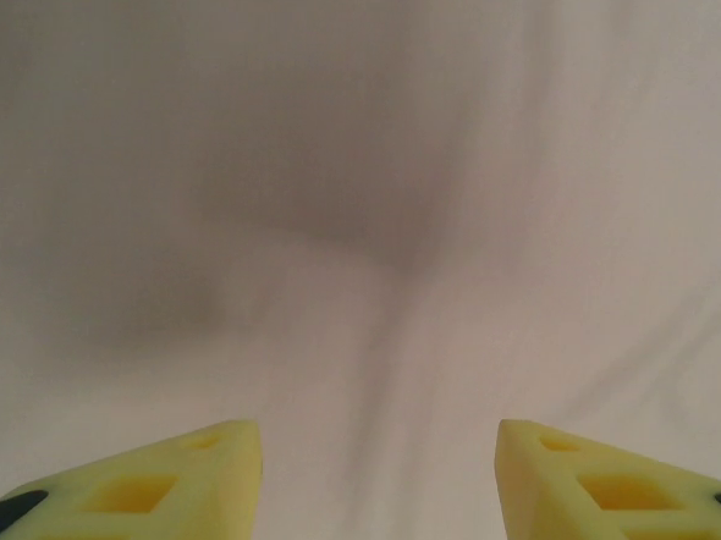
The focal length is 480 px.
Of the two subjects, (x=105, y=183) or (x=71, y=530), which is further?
(x=105, y=183)

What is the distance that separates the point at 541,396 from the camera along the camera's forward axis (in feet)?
0.486

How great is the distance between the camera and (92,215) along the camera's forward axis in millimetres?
105

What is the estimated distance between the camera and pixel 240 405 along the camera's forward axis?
0.122 metres

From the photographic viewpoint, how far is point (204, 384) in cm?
11.9

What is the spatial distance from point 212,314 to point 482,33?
0.098m

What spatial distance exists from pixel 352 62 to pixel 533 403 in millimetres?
112

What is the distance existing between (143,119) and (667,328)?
16.8cm

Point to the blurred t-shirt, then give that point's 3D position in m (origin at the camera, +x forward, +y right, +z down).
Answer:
(367, 194), at (0.121, 0.002, -0.019)

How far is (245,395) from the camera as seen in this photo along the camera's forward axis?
0.400 feet

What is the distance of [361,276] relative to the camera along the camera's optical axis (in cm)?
12.5

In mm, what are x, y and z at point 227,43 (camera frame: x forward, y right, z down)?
(106, -29, -50)

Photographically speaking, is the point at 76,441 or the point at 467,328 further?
the point at 467,328

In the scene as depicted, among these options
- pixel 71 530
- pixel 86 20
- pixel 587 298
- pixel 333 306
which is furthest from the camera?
pixel 587 298

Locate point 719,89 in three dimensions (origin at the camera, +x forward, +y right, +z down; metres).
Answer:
(0.146, 0.113, -0.057)

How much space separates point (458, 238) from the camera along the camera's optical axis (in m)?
0.130

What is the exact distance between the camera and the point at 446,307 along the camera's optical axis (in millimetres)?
133
